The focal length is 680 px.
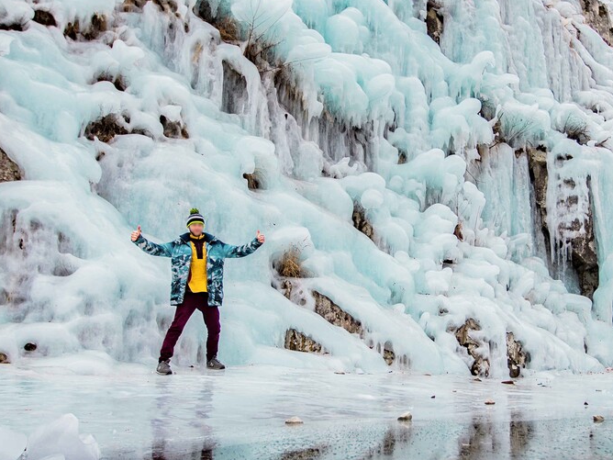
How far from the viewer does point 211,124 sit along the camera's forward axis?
5.84 metres

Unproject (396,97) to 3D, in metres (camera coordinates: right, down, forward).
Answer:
(0.97, -1.40, 7.14)

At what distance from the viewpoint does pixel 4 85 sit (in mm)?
5212

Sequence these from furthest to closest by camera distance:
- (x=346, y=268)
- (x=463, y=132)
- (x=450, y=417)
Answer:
1. (x=463, y=132)
2. (x=346, y=268)
3. (x=450, y=417)

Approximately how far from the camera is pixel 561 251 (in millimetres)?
7631

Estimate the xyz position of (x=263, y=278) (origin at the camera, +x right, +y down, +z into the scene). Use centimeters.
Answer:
(-31, 37, 534)

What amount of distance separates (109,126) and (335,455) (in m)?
4.06

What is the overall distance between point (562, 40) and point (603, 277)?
149 inches

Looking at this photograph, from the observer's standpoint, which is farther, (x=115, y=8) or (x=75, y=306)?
(x=115, y=8)

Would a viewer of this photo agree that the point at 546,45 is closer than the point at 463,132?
No

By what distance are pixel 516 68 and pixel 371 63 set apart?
291 centimetres

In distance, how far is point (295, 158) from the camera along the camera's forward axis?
6520 mm

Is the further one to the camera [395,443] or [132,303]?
[132,303]

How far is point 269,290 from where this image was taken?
5.24 meters

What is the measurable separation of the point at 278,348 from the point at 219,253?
791mm

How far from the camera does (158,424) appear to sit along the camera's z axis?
2638mm

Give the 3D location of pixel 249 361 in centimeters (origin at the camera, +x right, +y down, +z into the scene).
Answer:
(-38, 90, 479)

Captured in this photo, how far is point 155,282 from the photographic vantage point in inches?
186

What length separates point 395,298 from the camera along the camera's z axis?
582 cm

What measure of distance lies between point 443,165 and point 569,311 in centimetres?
220

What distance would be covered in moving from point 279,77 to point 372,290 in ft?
7.63

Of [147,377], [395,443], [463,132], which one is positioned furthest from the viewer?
[463,132]

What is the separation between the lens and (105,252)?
466 centimetres
